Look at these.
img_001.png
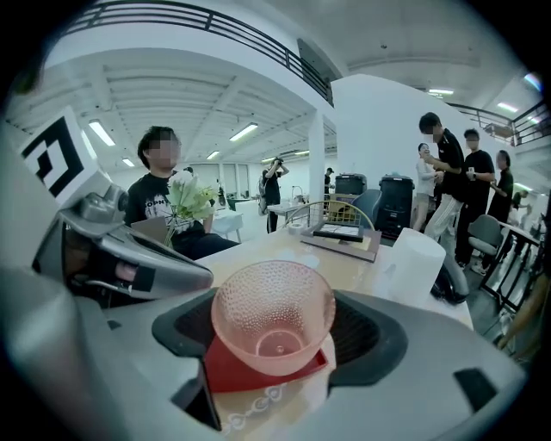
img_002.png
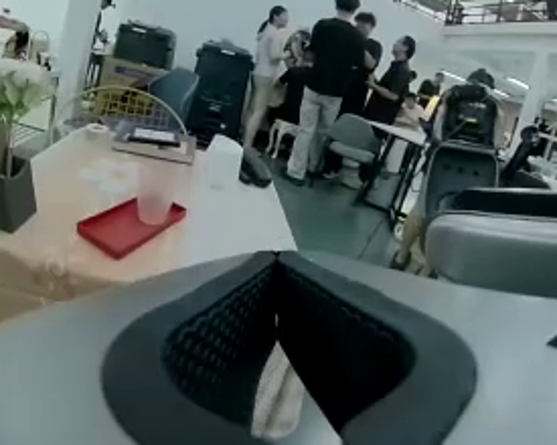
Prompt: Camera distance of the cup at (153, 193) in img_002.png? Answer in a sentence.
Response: Along the camera's viewing axis, the cup at (153, 193) in img_002.png is 21.0 inches out.

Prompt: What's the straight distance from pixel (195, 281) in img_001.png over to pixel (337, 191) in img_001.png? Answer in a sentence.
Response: The actual distance between pixel (195, 281) in img_001.png and pixel (337, 191) in img_001.png is close to 99.8 inches.

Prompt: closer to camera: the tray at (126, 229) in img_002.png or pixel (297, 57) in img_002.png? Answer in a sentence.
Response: When the tray at (126, 229) in img_002.png and pixel (297, 57) in img_002.png are compared by distance to the camera, the closer is the tray at (126, 229) in img_002.png.

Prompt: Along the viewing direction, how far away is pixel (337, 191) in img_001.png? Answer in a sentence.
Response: Pixel (337, 191) in img_001.png has a depth from the camera of 87.8 inches.

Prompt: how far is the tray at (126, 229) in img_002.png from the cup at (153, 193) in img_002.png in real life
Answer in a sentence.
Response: Taking depth into account, the cup at (153, 193) in img_002.png and the tray at (126, 229) in img_002.png are 3.2 inches apart.

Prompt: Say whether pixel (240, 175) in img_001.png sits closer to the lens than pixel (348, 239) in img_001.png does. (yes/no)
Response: no

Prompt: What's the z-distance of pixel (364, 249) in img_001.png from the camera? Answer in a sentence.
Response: Pixel (364, 249) in img_001.png is at a depth of 11.6 inches.

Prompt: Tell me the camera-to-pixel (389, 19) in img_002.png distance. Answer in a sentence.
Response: The estimated depth of pixel (389, 19) in img_002.png from the camera is 126.1 inches.

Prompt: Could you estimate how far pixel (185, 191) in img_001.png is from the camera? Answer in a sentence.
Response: Relative to the camera, pixel (185, 191) in img_001.png sits at a depth of 9.7 inches.

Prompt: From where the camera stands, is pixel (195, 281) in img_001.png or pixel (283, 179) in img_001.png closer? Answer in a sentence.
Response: Pixel (195, 281) in img_001.png and pixel (283, 179) in img_001.png differ in depth, and the closer of them is pixel (195, 281) in img_001.png.

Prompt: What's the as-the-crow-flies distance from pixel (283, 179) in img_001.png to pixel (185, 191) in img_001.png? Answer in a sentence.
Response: The direct distance between pixel (283, 179) in img_001.png and pixel (185, 191) in img_001.png works out to 208.3 inches.

